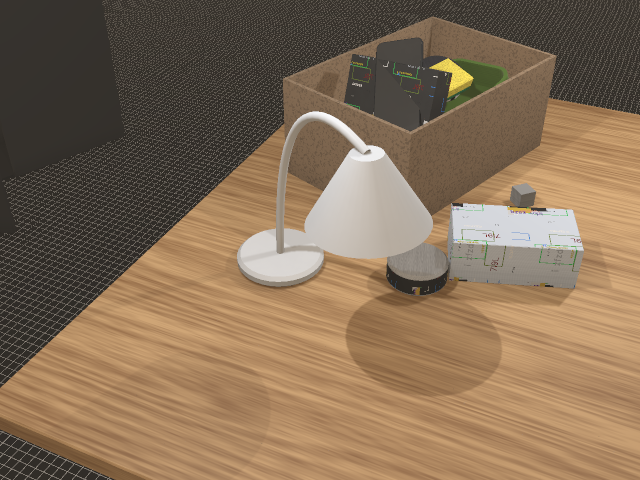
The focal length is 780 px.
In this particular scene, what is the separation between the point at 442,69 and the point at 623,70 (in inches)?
95.94

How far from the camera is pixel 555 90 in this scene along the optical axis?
127.77 inches

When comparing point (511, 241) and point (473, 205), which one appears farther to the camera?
point (473, 205)

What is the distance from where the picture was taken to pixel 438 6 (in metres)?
4.05

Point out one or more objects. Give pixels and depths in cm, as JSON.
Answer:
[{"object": "block", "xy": [522, 195], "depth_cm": 121.6}, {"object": "box", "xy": [514, 245], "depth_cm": 104.2}]

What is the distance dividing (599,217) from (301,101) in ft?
1.64

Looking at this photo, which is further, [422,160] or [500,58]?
[500,58]

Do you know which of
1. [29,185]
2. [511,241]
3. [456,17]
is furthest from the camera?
[456,17]

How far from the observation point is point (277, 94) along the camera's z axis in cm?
322.4

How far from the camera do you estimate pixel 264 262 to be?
1.09m

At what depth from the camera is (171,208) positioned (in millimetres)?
2545

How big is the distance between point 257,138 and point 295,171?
1.65m

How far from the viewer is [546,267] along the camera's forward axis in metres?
1.05

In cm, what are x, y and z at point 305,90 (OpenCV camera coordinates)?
(-2.2, -23.0, 119.7)

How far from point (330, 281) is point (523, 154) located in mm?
485

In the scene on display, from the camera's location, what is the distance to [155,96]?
10.539 feet

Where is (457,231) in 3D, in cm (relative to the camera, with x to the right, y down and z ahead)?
(18.9, -1.2, 106.8)

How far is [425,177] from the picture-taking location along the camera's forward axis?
3.783 feet
